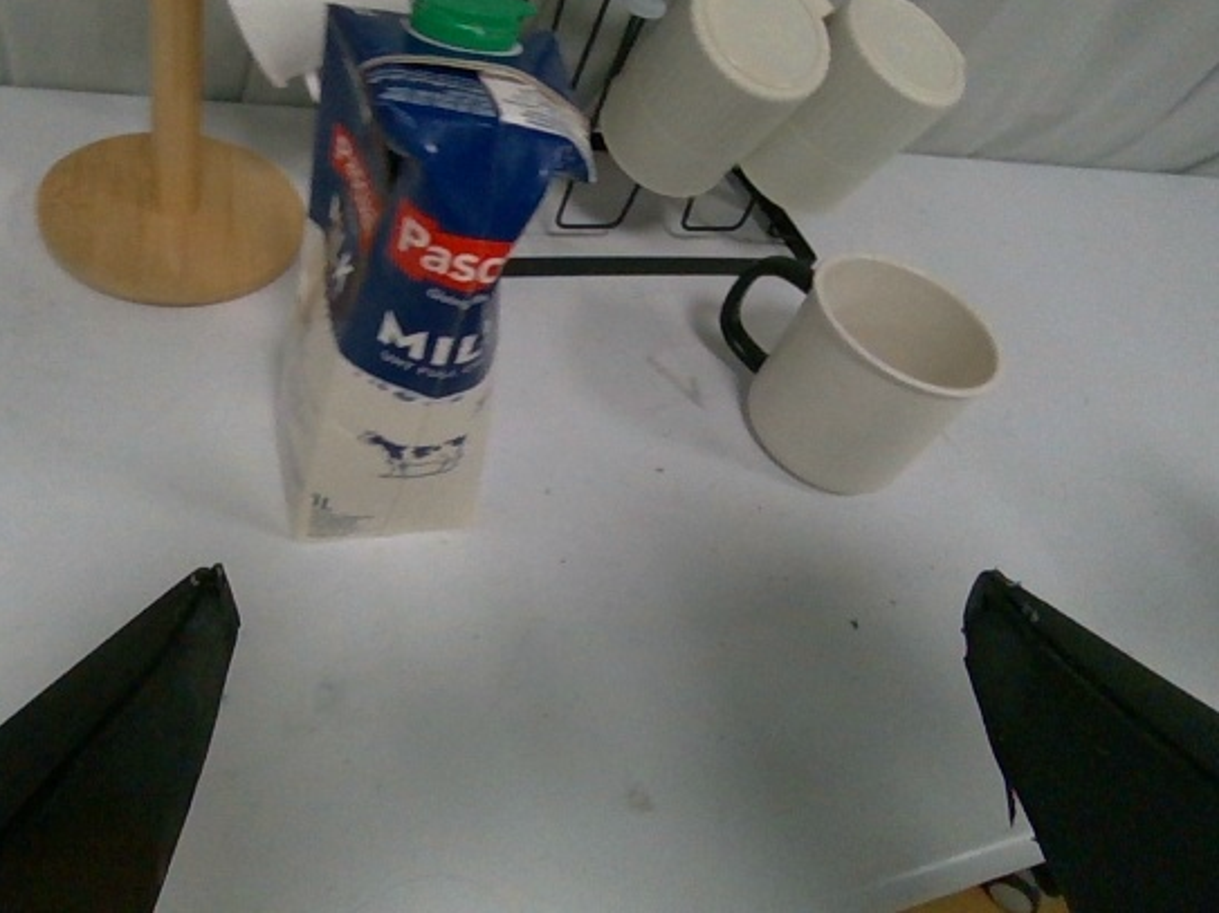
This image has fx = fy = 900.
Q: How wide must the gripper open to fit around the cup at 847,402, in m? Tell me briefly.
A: Measured across, the cup at 847,402 comes to 0.117 m.
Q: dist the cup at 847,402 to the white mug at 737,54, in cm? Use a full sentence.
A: Taking depth into account, the cup at 847,402 and the white mug at 737,54 are 16.1 cm apart.
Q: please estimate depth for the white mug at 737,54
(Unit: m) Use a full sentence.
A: From where the picture was taken, the white mug at 737,54 is about 0.394 m away.
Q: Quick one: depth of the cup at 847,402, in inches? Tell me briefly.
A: The depth of the cup at 847,402 is 15.4 in.
